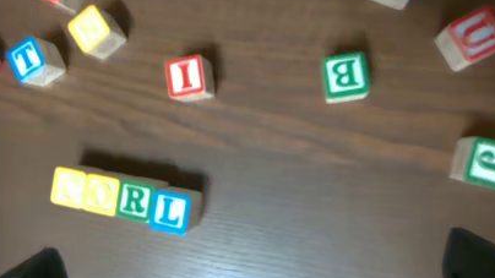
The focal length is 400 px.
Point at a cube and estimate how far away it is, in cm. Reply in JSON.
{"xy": [487, 159], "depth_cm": 26.2}
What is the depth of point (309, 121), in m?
0.32
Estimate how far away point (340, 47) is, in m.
0.32
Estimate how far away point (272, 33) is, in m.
0.33
